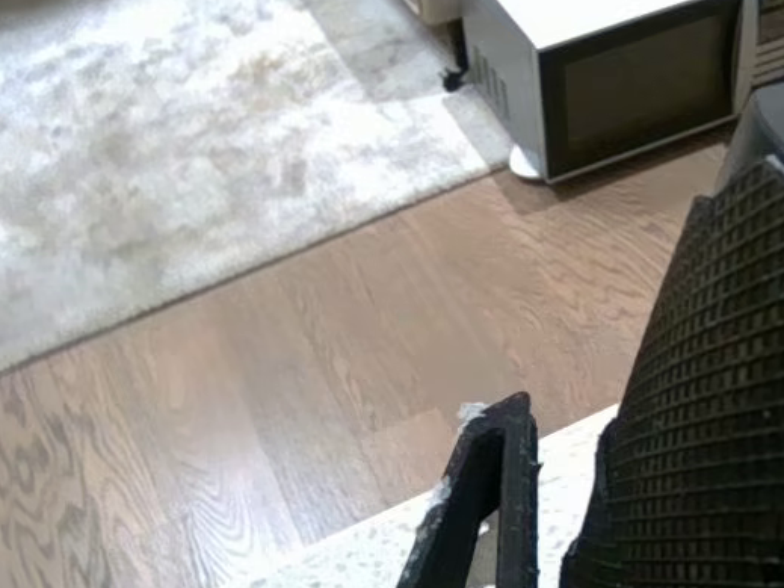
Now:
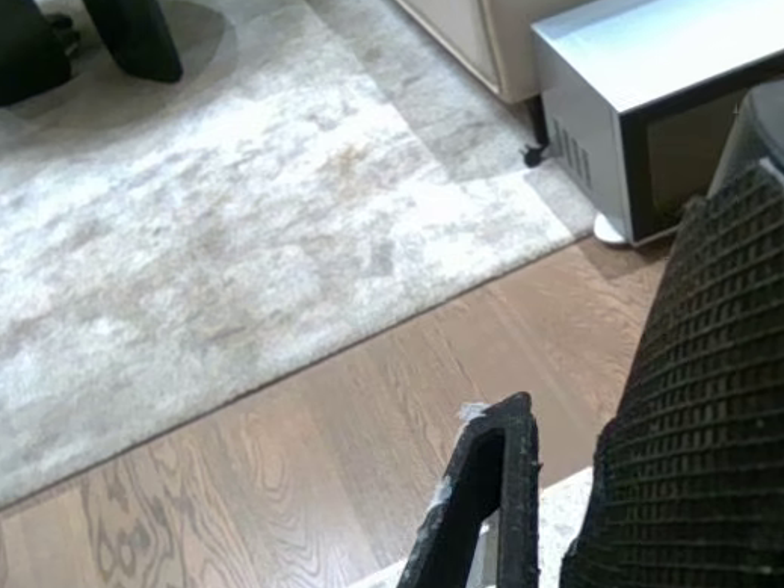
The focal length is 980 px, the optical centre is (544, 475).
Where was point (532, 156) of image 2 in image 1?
[451, 80]
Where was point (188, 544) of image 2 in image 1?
[88, 463]
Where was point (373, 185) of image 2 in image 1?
[287, 98]
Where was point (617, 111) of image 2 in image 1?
[536, 46]
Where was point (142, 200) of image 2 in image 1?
[41, 96]
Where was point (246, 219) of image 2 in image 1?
[153, 126]
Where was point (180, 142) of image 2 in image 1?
[82, 35]
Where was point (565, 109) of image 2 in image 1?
[485, 36]
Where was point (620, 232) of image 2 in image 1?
[534, 166]
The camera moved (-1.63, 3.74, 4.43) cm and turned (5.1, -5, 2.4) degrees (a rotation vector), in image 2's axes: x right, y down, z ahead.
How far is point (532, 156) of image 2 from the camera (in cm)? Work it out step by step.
Match in image 1: (451, 80)
Lens distortion: small
Corrected for the turn = (451, 80) rotated by (-5.1, 5, -2.4) degrees = (524, 182)
Parallax in y = 182 - 156 = 26 px
Pixels from centre = 182 - 475 = -293 px
Depth = (focal length × move down - pixels from centre × move ahead) / parallax = (980 × 3.74 - (-293) × 4.43) / 26 = (3665.2 - (-1297.99)) / 26 = 4963.19 / 26 = 190.9 cm
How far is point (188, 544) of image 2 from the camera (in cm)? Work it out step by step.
Match in image 1: (88, 463)
Lens distortion: small
Corrected for the turn = (88, 463) rotated by (-5.1, 5, -2.4) degrees = (188, 566)
Parallax in y = 566 - 544 = 22 px
Pixels from centre = 566 - 475 = 91 px
Depth = (focal length × move down - pixels from centre × move ahead) / parallax = (980 × 3.74 - 91 × 4.43) / 22 = (3665.2 - 403.13) / 22 = 3262.07 / 22 = 148.3 cm
